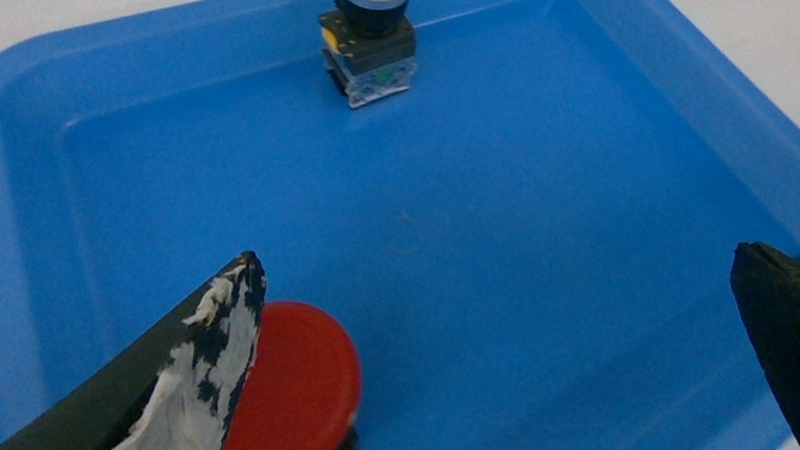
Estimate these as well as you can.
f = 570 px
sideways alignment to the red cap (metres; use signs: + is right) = -0.044
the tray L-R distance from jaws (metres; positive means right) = +0.021
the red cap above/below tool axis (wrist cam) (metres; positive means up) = -0.045
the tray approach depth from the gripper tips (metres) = 0.124
